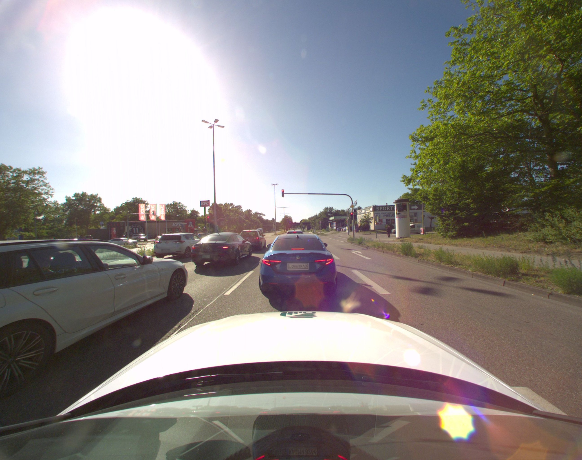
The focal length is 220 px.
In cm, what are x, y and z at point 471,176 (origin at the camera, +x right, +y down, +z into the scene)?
(1189, -350, 1469)

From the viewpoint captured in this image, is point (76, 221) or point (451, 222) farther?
point (76, 221)

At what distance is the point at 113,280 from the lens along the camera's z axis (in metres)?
3.26

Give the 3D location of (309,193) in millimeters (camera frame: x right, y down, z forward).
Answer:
(1710, -3949, 24837)

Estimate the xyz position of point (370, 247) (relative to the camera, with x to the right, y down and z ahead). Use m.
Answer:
(5.63, 1.39, 16.19)

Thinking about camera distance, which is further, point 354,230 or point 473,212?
point 354,230

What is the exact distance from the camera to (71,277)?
273cm

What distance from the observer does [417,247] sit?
43.3 feet

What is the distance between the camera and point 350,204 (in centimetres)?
2475

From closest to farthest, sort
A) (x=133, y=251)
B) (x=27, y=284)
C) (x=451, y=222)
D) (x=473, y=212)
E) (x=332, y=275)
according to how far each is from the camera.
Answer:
(x=27, y=284) → (x=133, y=251) → (x=332, y=275) → (x=473, y=212) → (x=451, y=222)

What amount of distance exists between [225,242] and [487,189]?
15.0m

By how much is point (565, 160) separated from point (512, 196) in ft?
9.07

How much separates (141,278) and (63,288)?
1208mm

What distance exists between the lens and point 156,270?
4228 millimetres

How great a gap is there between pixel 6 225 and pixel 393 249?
111ft

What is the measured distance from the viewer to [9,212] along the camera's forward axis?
19.6m

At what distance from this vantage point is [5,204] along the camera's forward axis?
19021 mm

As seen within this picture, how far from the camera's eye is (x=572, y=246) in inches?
328

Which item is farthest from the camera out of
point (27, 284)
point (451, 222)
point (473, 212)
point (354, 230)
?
point (354, 230)

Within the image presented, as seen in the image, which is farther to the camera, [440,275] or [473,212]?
[473,212]

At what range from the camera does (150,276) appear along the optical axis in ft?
13.2

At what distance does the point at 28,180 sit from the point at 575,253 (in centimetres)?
4003

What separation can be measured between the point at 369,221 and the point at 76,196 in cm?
9747
